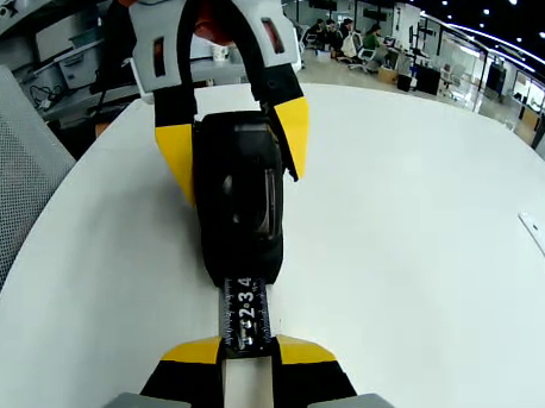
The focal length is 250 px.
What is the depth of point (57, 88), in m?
1.037
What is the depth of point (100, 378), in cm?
10.9
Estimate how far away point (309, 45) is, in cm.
478.1
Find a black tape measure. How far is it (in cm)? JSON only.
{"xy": [246, 331], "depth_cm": 11.6}
